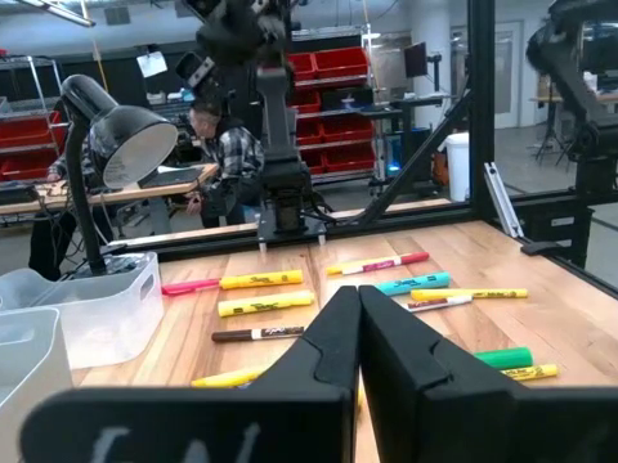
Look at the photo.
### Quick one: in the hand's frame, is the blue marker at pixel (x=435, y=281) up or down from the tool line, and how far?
Down 183 mm

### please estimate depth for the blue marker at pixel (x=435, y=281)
536 mm

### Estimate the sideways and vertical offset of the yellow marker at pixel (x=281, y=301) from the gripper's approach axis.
Left 64 mm and down 204 mm

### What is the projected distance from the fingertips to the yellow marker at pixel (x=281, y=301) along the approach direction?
372 mm

